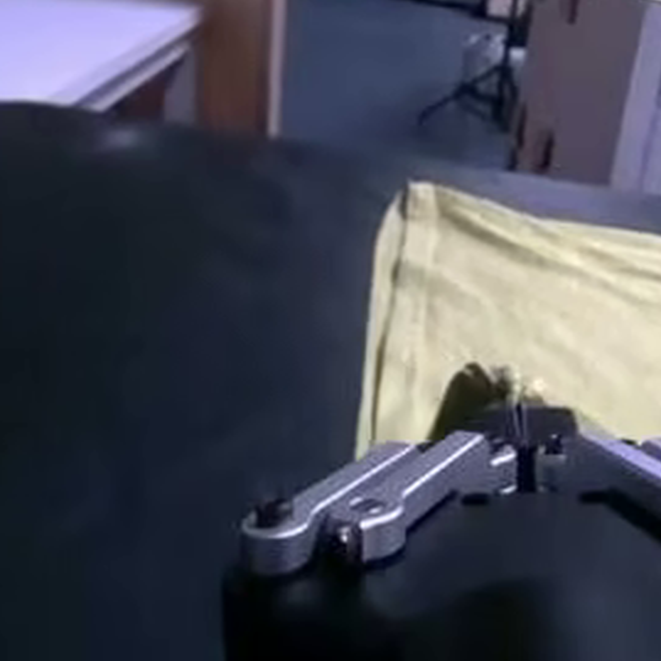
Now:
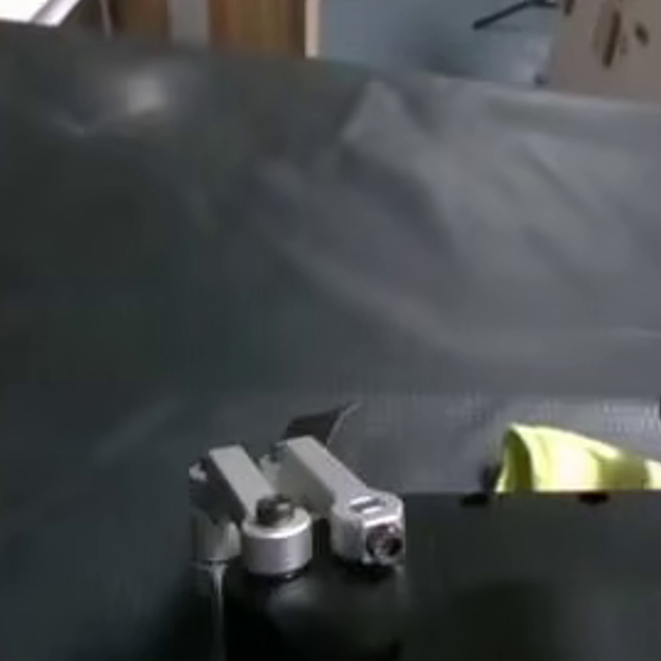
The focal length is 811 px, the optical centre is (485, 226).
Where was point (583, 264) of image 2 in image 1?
[366, 222]
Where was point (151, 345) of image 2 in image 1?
[101, 229]
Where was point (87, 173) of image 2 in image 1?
[79, 167]
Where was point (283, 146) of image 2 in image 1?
[200, 165]
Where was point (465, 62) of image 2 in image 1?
hidden
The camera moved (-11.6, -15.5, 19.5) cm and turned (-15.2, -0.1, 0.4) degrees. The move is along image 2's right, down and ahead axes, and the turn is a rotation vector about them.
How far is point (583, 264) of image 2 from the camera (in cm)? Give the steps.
Same point in image 1: (366, 222)
Lens distortion: small
Without the rotation = (366, 222) rotated by (15.2, 0.1, -0.4) degrees = (362, 2)
Disparity in y = 2 − 264 = -262 px
Pixels from centre = 2 − 226 = -224 px
Depth = (focal length × move down − pixels from centre × move ahead) ÷ disparity = (811 × (-15.5) − (-224) × 19.5) ÷ (-262) = (-12570.5 − (-4368)) ÷ (-262) = -8202.5 ÷ (-262) = 31.3 cm
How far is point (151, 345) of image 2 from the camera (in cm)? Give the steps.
Same point in image 1: (101, 229)
Lens distortion: small
Without the rotation = (101, 229) rotated by (15.2, 0.1, -0.4) degrees = (89, 12)
Disparity in y = 12 − 345 = -333 px
Pixels from centre = 12 − 226 = -214 px
Depth = (focal length × move down − pixels from centre × move ahead) ÷ disparity = (811 × (-15.5) − (-214) × 19.5) ÷ (-333) = (-12570.5 − (-4173)) ÷ (-333) = -8397.5 ÷ (-333) = 25.2 cm
